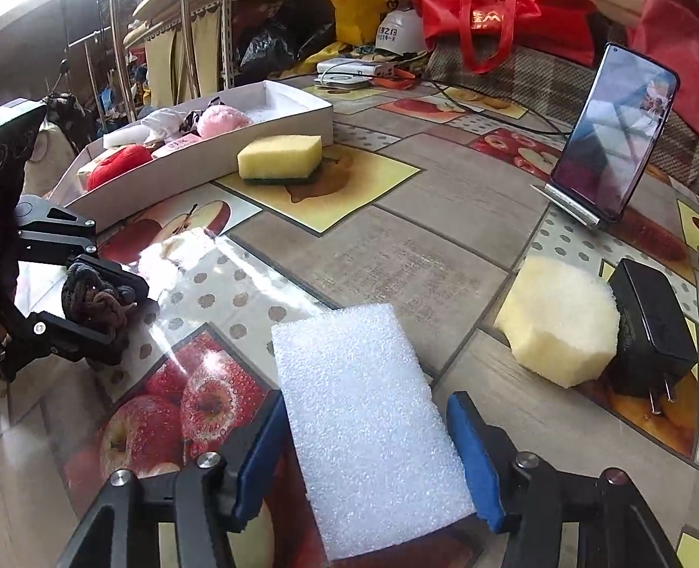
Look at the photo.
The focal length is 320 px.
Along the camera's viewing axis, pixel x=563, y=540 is 2.8 in out.
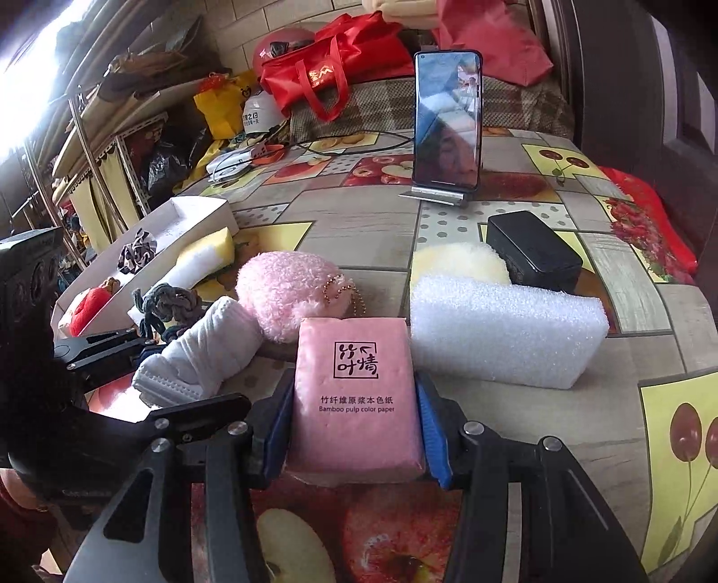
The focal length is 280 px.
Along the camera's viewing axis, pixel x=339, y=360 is 4.2 in out.
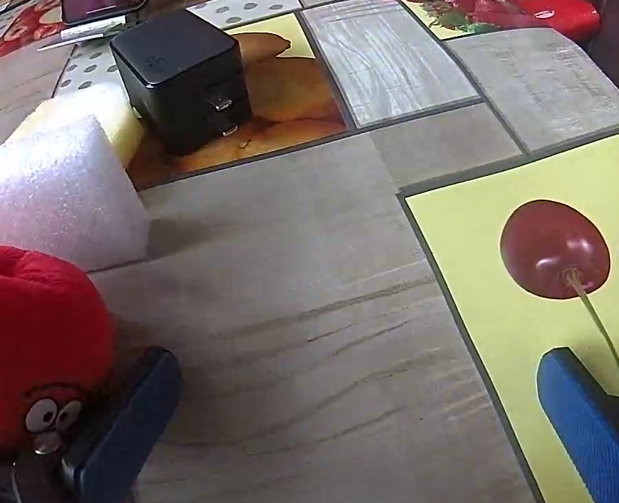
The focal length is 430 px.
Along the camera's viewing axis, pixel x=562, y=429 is 3.3 in out.
